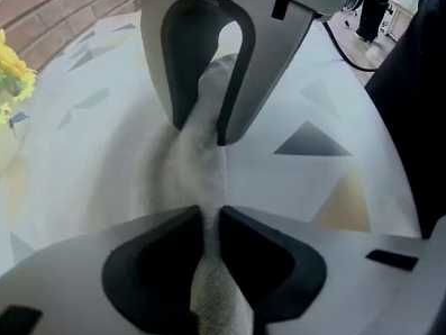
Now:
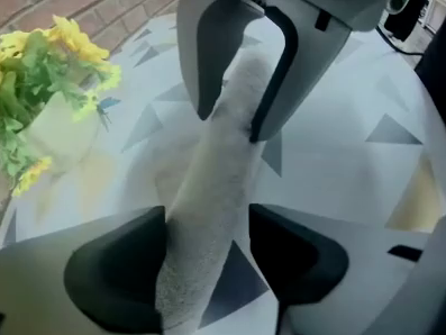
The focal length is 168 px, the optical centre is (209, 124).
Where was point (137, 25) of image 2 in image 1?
[83, 26]
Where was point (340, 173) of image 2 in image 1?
[237, 187]
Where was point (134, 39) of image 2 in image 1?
[77, 42]
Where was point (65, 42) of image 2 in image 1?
out of view
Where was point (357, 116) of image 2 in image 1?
[272, 122]
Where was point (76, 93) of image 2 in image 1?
out of view
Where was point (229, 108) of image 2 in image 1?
moved
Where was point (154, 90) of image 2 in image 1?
[77, 97]
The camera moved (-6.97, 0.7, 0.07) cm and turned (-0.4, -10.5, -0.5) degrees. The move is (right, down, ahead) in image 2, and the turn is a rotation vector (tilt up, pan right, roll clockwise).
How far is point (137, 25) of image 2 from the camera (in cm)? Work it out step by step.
In image 1: (83, 26)
Lens distortion: too large to triangulate
Depth by eye ≈ 43.2 cm
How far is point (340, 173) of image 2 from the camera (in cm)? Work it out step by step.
In image 1: (237, 187)
Lens distortion: too large to triangulate
Depth by eye ≈ 12.2 cm
